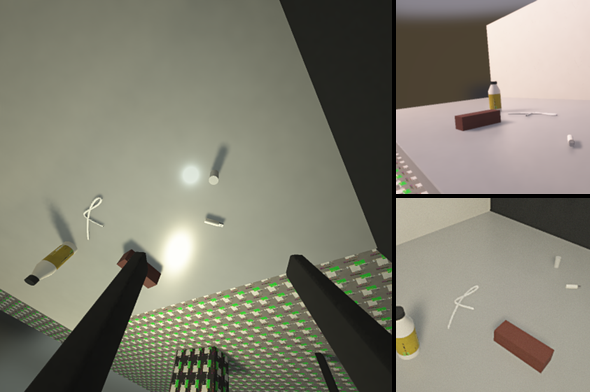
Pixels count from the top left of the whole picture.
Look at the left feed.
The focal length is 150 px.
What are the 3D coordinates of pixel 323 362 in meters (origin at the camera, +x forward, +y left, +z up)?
(1.709, -1.436, -1.868)

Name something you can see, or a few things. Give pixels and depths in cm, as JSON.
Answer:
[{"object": "bottle", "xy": [51, 262], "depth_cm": 46.1}, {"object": "cylinder", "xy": [213, 177], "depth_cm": 29.8}, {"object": "plug", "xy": [213, 222], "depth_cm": 38.1}, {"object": "block", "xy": [152, 271], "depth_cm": 51.0}]

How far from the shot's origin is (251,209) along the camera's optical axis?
36.1 cm

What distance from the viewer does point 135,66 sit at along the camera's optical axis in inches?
10.48

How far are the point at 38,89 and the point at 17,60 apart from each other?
50 mm

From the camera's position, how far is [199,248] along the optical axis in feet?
1.468

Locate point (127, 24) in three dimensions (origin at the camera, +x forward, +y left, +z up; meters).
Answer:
(0.242, 0.109, 0.273)

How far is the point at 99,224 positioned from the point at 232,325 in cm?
211.1

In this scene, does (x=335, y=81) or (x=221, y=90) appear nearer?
(x=335, y=81)

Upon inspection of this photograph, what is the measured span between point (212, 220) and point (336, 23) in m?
0.346

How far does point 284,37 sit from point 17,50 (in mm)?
465

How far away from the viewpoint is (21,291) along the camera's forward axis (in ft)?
2.581

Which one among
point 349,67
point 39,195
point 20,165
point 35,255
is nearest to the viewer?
point 349,67

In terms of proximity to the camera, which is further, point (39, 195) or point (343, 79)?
point (39, 195)

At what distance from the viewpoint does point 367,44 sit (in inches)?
5.52

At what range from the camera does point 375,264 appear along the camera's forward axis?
3.624 feet

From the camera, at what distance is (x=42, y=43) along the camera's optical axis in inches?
10.70

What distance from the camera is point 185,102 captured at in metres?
0.280
